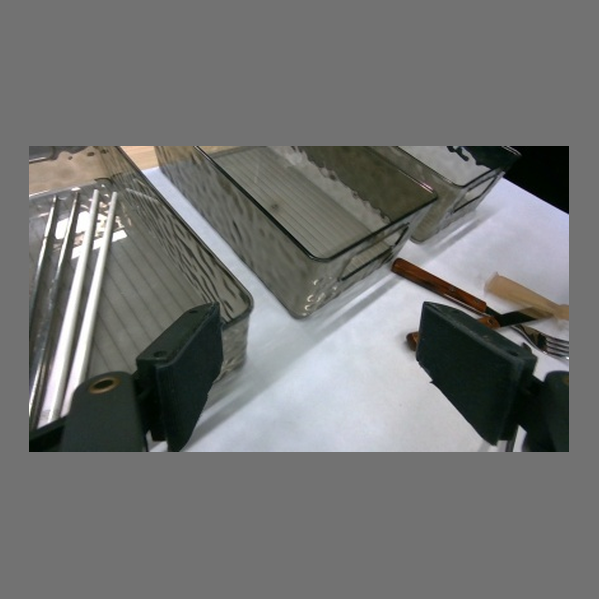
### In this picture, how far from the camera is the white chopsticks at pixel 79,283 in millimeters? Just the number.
215

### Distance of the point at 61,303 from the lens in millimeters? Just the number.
207

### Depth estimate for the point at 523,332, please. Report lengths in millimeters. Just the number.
266

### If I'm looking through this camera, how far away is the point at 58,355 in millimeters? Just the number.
183

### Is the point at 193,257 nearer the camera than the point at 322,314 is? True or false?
true

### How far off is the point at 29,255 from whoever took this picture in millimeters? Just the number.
225

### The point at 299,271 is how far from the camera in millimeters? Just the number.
192

